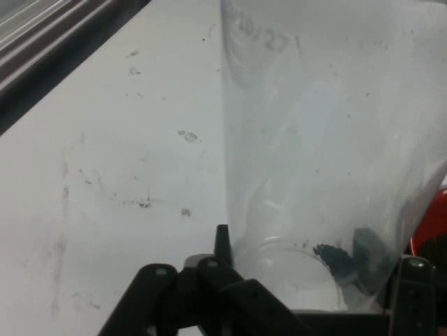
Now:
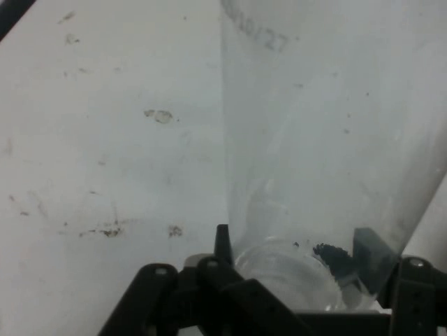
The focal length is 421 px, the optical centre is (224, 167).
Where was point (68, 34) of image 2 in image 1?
[132, 67]
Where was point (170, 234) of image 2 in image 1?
[182, 214]
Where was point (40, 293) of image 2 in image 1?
[93, 233]
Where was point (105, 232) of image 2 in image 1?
[140, 204]
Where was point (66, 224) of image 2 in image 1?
[115, 194]
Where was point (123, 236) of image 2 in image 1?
[151, 209]
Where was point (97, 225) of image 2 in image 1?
[135, 198]
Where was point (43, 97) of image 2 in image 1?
[109, 108]
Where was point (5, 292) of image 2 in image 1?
[71, 228]
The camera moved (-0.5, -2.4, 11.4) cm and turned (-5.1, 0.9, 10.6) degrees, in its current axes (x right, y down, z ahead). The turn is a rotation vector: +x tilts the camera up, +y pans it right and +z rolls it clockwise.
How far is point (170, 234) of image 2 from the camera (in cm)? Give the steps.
Match in image 1: (182, 214)
Lens distortion: small
Corrected for the turn = (182, 214) rotated by (5.1, -0.9, -10.6) degrees = (182, 184)
Shift in y = 184 - 234 = -50 px
Pixels from centre = 184 - 167 = 17 px
Depth = (focal length * move down - pixels from centre * move ahead) / shift = (421 * (-2.4) - 17 * 11.4) / (-50) = (-1010.4 - 193.8) / (-50) = -1204.2 / (-50) = 24.1 cm
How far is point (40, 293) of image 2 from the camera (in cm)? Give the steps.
Match in image 1: (93, 233)
Lens distortion: small
Corrected for the turn = (93, 233) rotated by (5.1, -0.9, -10.6) degrees = (98, 219)
Shift in y = 219 - 293 = -74 px
Pixels from centre = 219 - 167 = 52 px
Depth = (focal length * move down - pixels from centre * move ahead) / shift = (421 * (-2.4) - 52 * 11.4) / (-74) = (-1010.4 - 592.8) / (-74) = -1603.2 / (-74) = 21.7 cm
